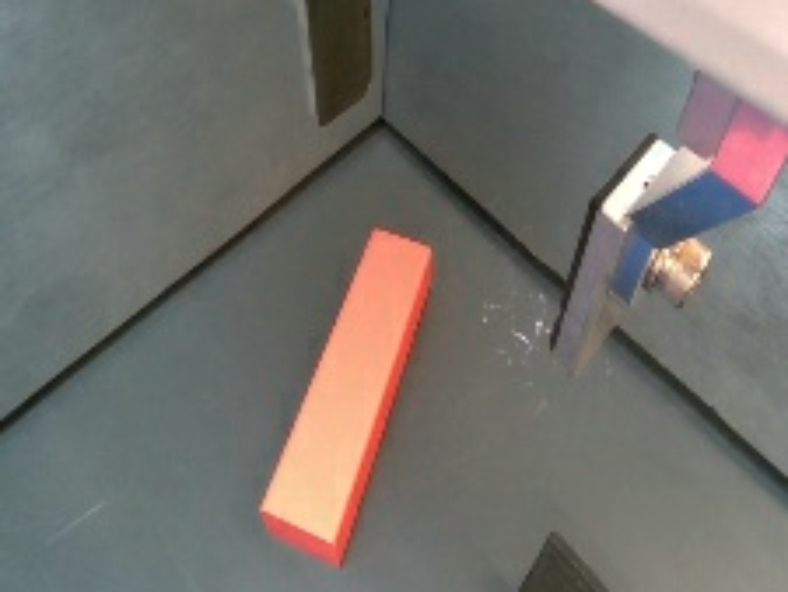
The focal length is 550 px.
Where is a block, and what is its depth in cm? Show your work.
Pixel: (313, 499)
Endpoints: (312, 382), (389, 407)
Apparent size = sqrt((389 - 312)^2 + (407 - 382)^2) = 81 px
True size: about 4.3 cm
Depth = focal length * true size / apparent size = 550 * 4.3 / 81 = 29.2 cm
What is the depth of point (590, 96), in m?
0.348
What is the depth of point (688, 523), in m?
0.289
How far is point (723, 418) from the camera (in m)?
0.306
